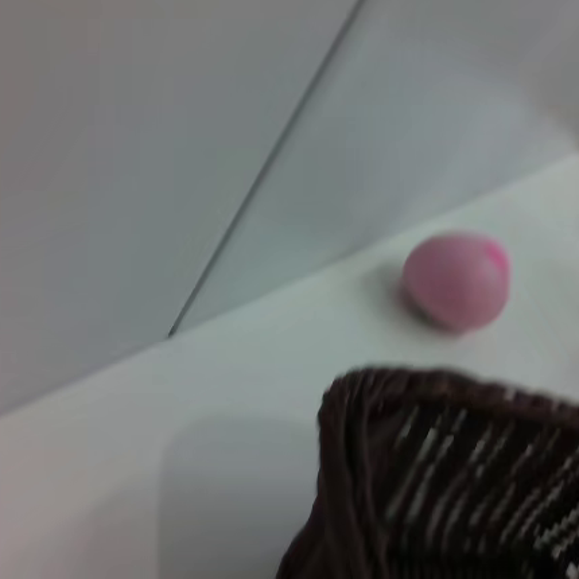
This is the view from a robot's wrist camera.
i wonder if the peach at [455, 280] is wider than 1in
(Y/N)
Y
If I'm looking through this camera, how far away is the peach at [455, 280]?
49.2cm
